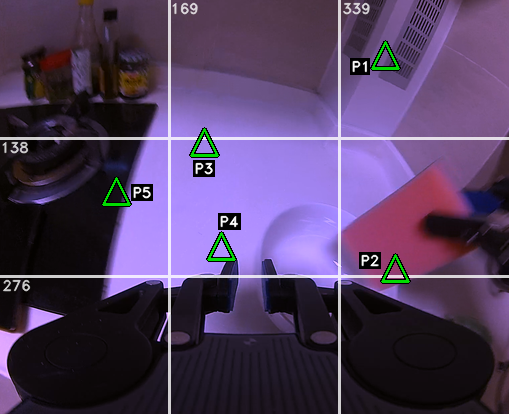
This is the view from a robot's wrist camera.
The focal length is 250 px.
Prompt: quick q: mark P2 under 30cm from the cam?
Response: Yep.

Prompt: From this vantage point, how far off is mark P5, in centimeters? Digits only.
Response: 30.3

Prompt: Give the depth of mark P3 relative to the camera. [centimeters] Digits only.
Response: 41.6

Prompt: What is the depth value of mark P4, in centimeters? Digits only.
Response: 30.8

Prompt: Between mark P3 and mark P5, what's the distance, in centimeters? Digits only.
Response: 17.5

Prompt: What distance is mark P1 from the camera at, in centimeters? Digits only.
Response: 34.9

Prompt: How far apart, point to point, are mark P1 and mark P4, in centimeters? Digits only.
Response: 42.9

